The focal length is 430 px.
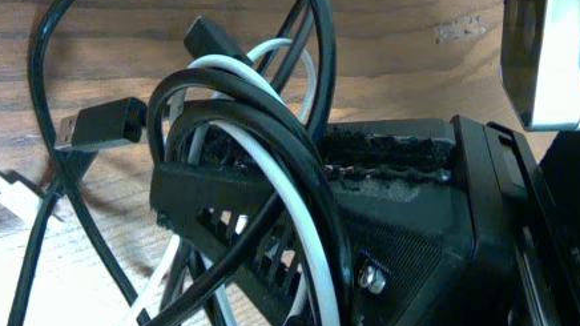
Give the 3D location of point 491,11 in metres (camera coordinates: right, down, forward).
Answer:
(0.190, -0.143, 0.396)

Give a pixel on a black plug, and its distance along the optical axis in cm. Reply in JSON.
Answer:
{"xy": [100, 124], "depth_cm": 16.2}

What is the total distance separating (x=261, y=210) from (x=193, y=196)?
26 mm

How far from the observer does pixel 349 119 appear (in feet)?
0.964

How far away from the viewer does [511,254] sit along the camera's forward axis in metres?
0.086

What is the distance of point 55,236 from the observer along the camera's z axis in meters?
0.192

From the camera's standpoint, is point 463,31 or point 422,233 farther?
point 463,31

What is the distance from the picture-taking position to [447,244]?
84mm

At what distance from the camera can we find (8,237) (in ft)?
0.597

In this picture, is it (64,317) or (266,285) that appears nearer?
(266,285)

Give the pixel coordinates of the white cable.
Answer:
[321, 269]

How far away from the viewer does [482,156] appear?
114 mm

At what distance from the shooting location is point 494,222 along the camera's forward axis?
0.091 meters

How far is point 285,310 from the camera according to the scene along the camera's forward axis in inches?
4.20

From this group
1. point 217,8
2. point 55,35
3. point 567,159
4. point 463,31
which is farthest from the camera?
point 463,31

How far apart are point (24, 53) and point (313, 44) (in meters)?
0.149

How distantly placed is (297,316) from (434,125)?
0.236ft

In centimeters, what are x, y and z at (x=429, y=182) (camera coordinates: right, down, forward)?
(3.5, 0.5, 10.4)
